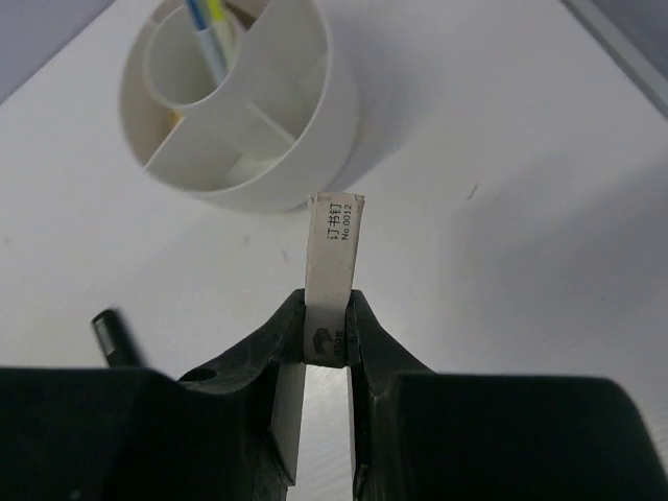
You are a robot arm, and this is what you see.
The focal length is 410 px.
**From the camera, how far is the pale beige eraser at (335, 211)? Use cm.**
Estimated at 12.9 centimetres.

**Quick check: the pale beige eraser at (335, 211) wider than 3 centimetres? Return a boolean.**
false

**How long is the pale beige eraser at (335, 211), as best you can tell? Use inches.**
close to 2.1 inches

